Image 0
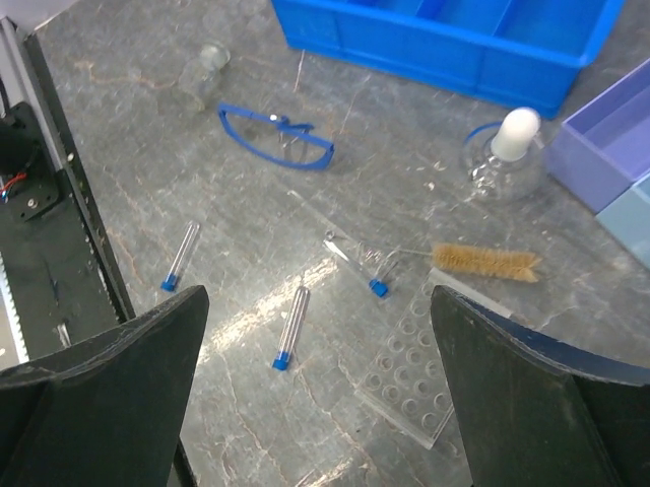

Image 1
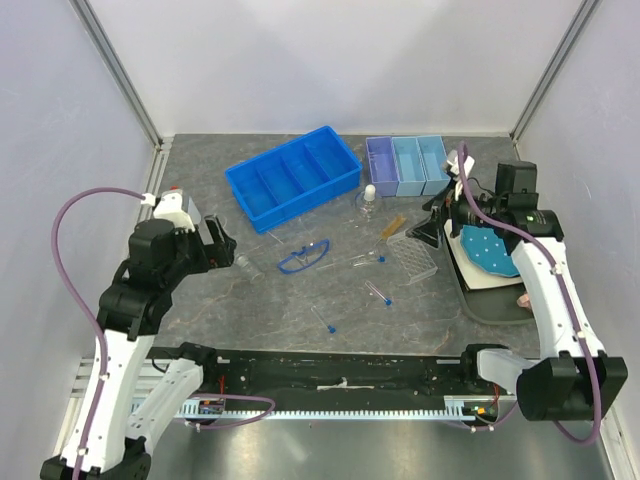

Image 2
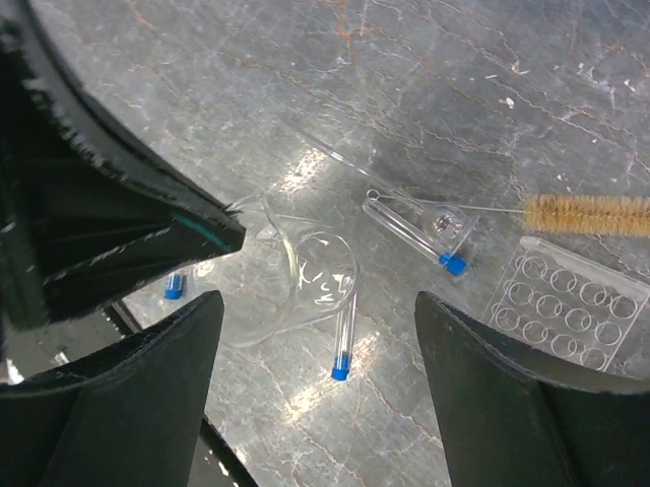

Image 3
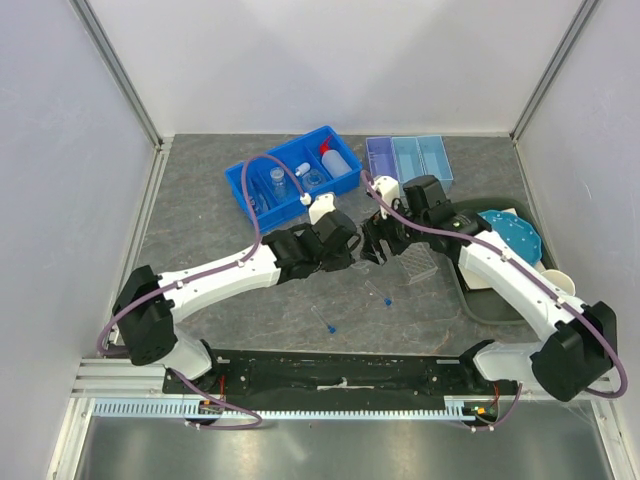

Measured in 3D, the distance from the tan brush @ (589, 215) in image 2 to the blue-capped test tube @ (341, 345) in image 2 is 0.20 metres.
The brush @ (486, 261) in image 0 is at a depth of 0.36 metres.
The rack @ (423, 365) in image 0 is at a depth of 0.36 metres.
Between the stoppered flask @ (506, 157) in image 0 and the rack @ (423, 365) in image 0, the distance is 0.20 metres.
